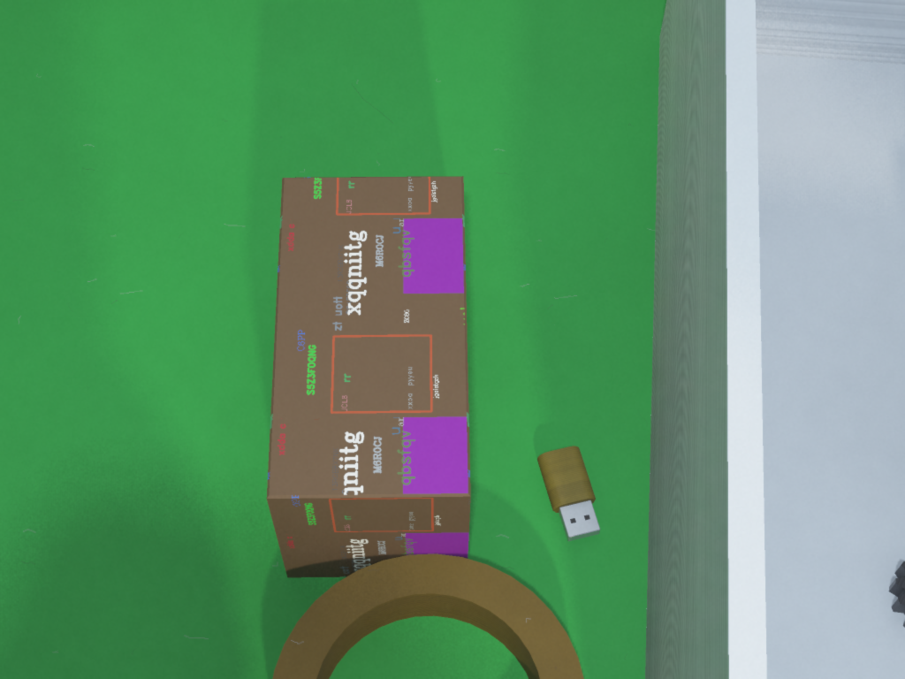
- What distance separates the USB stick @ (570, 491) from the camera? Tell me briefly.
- Around 541mm.
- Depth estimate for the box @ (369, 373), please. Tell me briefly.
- Around 489mm.
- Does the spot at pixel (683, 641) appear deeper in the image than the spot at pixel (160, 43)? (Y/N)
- N
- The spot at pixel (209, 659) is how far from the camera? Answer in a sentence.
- The depth is 519mm.
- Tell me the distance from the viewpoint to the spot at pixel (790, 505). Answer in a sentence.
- The spot at pixel (790, 505) sits about 545mm away.
